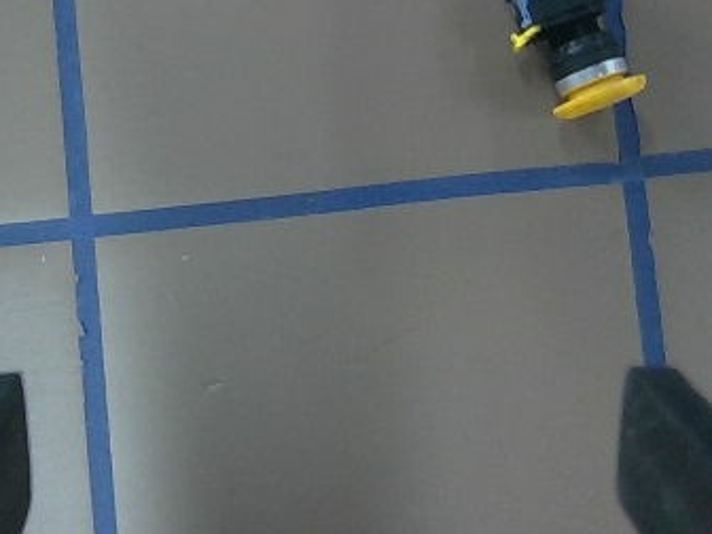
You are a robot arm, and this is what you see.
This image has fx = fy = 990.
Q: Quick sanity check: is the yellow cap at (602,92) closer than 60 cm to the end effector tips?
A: yes
